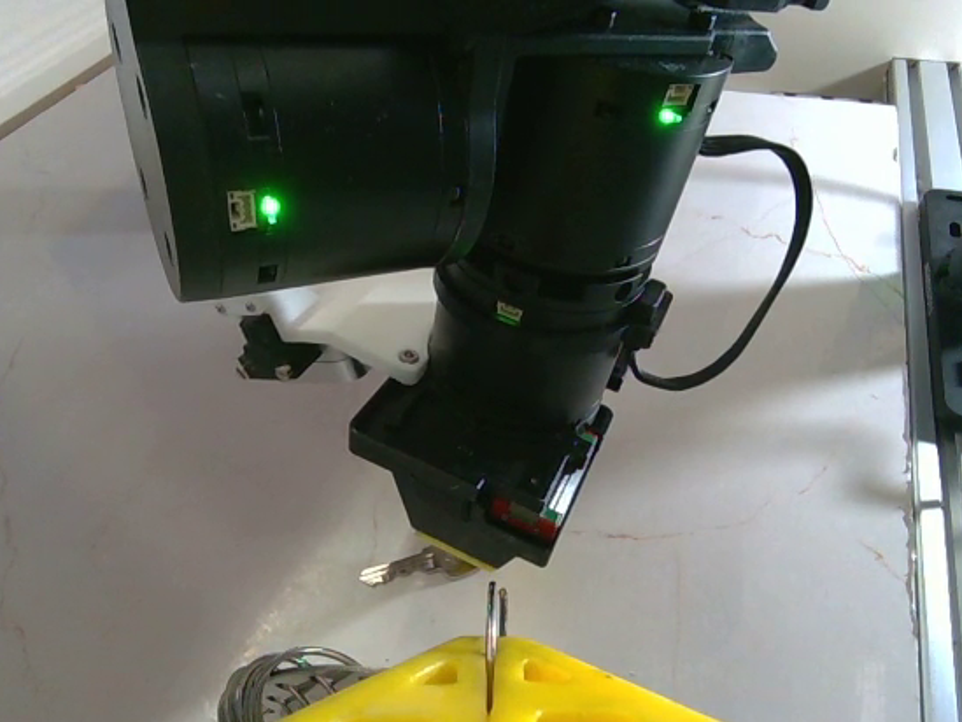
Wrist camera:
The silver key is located 0.207 m from the end effector's fingertips.
